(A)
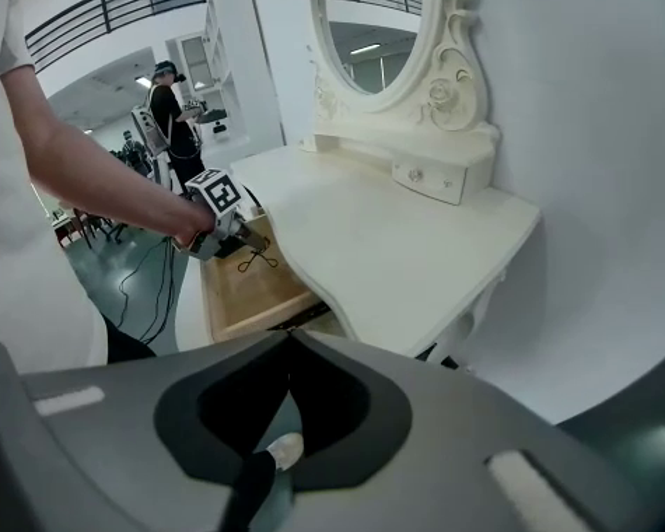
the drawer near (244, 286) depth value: 46.1 cm
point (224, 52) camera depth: 79.0 cm
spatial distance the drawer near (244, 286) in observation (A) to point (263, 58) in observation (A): 145.1 cm
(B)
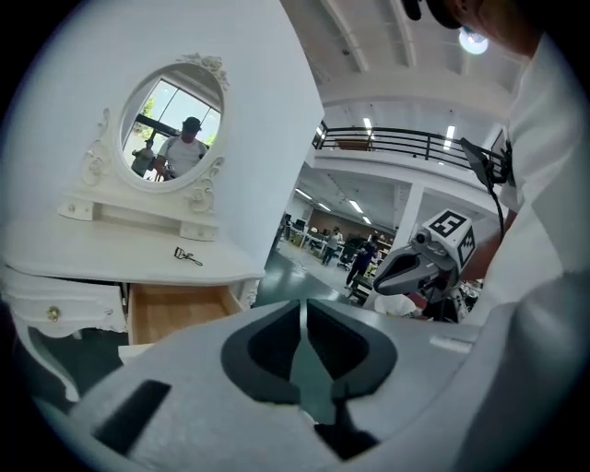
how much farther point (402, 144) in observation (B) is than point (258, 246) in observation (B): 110.9 cm
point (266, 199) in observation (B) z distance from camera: 97.9 cm
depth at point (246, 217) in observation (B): 89.8 cm
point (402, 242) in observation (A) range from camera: 32.1 cm
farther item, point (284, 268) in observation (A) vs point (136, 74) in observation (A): Point (136, 74) in observation (A)
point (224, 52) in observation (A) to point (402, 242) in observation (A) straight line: 153.0 cm
